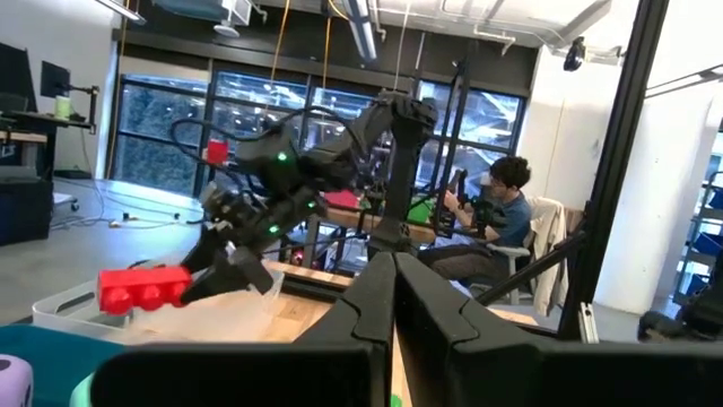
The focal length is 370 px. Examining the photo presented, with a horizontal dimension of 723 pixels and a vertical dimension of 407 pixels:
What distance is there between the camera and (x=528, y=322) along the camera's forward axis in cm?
79.0

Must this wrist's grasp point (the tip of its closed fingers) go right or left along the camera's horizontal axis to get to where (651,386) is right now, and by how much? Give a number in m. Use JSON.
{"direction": "right", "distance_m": 0.019}

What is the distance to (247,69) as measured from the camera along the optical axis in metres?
4.80

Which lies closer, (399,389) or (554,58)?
(399,389)

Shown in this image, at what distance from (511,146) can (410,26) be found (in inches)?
77.19

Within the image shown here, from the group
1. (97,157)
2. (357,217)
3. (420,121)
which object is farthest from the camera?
(97,157)

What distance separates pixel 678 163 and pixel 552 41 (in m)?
1.78

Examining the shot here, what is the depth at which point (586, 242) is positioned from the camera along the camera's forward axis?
0.67 m

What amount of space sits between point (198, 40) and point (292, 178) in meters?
5.26

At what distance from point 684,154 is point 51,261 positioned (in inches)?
207.33

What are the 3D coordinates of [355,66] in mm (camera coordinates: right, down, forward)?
(-109, -1795, 4663)

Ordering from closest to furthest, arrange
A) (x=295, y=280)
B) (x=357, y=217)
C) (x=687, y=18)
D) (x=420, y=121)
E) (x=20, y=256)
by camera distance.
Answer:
(x=420, y=121) → (x=295, y=280) → (x=357, y=217) → (x=20, y=256) → (x=687, y=18)

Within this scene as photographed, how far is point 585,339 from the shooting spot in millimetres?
653

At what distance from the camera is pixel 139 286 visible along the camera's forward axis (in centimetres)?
42.0

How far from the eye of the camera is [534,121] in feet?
14.23

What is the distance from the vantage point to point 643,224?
3400mm

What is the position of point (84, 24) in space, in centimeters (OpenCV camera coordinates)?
(-339.6, -221.7, 439.8)

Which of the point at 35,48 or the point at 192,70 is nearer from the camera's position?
the point at 35,48

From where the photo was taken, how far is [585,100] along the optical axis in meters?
4.14

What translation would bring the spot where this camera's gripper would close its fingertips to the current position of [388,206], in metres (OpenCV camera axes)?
(0.037, -0.020, 0.602)

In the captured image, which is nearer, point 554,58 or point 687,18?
point 687,18

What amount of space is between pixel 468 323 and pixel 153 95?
19.127ft

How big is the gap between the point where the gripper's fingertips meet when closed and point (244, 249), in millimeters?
360

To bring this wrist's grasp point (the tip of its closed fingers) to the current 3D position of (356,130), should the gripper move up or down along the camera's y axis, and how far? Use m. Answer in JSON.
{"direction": "up", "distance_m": 0.137}

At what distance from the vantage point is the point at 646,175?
336.3 centimetres

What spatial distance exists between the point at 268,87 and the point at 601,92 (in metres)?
4.01

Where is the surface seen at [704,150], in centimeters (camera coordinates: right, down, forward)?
(309.7, -51.0, 329.6)
